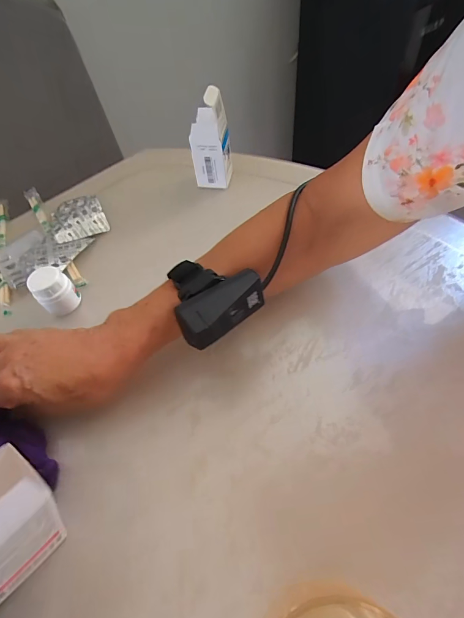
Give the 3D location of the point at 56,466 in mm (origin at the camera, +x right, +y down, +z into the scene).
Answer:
(-138, 123, 267)

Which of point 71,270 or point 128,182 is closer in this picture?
point 71,270

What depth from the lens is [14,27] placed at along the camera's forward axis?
1.629 feet

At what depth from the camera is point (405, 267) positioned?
14.16 inches

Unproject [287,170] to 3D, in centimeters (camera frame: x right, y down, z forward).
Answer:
(7.5, -18.7, 46.1)

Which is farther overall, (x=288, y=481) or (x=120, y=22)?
(x=120, y=22)

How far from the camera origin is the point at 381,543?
0.230 m

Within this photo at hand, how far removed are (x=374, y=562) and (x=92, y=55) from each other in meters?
0.663

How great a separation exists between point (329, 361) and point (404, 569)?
0.495 ft

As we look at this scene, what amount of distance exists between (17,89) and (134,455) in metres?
0.661

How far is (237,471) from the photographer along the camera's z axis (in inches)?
10.18

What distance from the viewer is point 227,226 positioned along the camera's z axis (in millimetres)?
480

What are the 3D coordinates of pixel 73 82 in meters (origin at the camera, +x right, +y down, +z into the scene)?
(-0.273, -0.389, 0.588)

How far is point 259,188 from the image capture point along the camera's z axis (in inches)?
18.20

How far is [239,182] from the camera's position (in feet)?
1.506

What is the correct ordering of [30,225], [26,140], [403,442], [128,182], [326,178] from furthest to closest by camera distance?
[26,140]
[128,182]
[30,225]
[326,178]
[403,442]

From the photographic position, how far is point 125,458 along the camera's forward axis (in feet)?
0.884

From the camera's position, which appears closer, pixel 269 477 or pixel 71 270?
pixel 269 477

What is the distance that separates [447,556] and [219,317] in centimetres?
21.6

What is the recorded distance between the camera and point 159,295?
0.937ft

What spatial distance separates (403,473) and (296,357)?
118 millimetres

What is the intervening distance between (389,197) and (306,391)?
6.50 inches

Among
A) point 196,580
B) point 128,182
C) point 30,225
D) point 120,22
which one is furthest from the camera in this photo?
point 128,182
